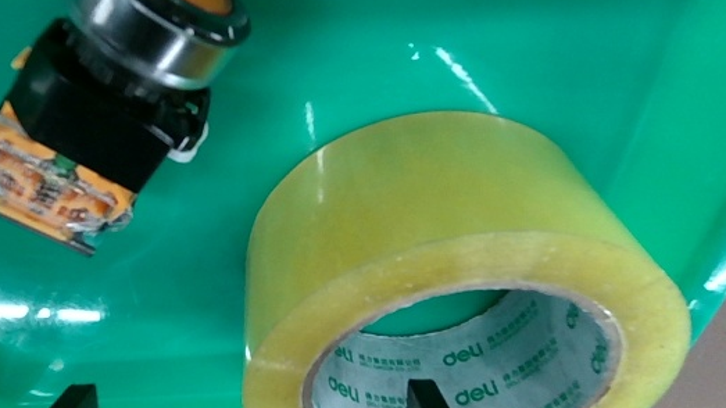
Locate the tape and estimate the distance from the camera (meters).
(451, 254), 0.110 m
